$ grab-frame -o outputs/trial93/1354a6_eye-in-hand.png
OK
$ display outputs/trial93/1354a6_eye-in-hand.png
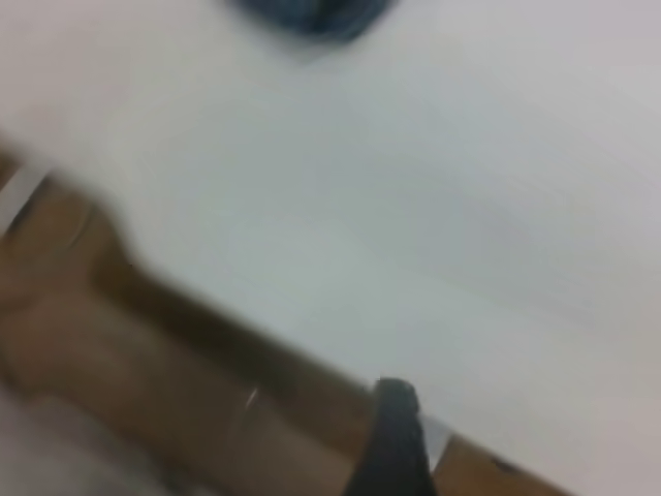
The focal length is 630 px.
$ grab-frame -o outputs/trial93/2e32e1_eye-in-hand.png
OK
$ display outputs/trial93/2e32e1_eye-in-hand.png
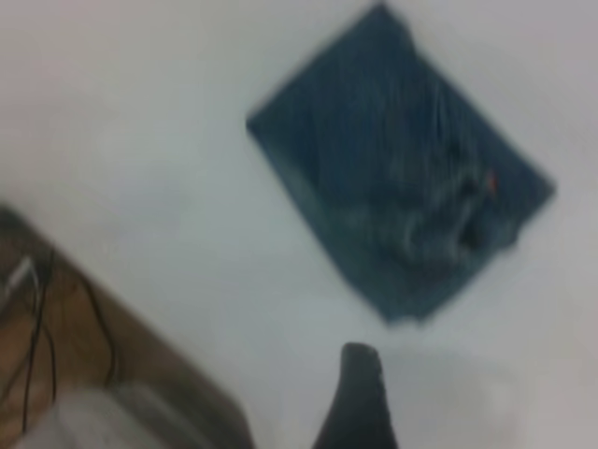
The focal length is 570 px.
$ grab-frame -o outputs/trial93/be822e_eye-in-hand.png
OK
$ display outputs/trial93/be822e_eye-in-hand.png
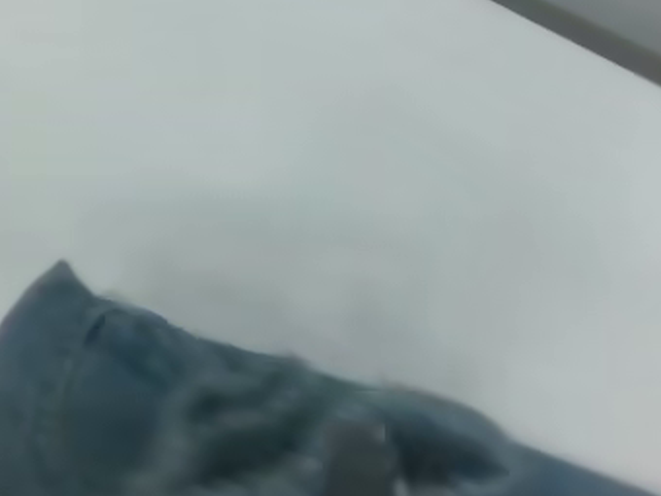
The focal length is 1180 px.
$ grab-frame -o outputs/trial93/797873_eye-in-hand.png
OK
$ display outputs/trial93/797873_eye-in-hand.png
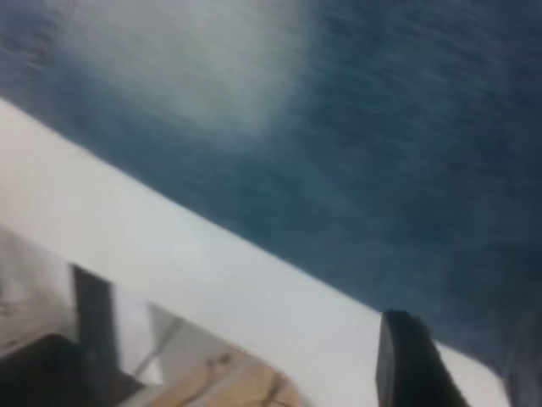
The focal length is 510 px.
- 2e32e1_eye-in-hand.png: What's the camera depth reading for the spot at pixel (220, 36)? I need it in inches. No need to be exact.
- Its depth is about 23 in.
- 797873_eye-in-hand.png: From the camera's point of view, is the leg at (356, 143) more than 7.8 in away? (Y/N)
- N.
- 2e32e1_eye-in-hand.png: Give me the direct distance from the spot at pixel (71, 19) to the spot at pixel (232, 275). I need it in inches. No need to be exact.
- Roughly 13 in.
